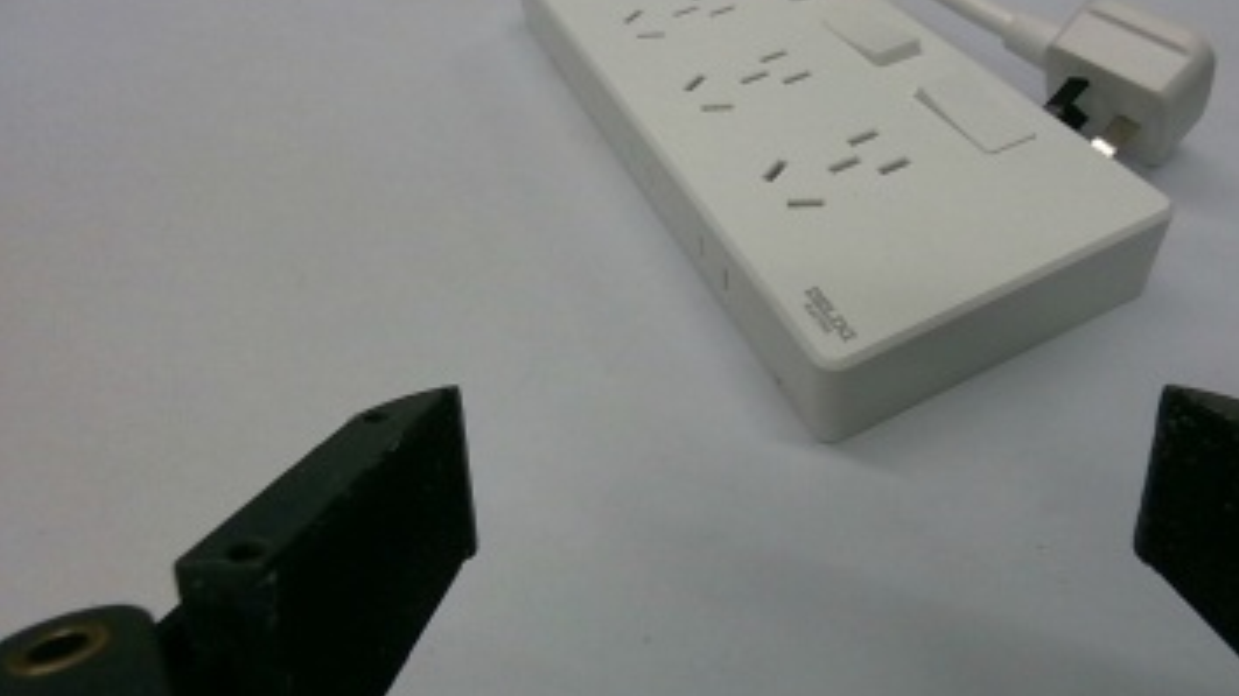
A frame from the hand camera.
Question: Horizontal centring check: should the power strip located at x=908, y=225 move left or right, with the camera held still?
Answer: Left.

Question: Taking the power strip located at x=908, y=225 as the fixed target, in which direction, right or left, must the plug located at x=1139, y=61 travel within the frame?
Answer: Left.

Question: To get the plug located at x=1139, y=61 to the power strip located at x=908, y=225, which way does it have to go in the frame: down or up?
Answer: Down.

